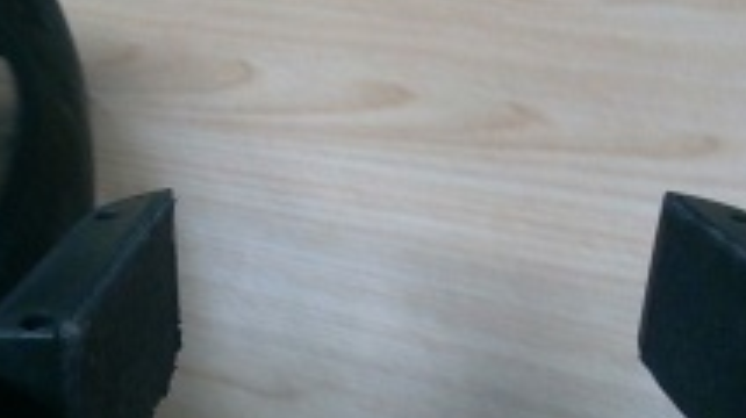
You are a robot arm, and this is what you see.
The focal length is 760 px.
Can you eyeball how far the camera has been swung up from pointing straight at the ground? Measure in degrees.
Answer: 34
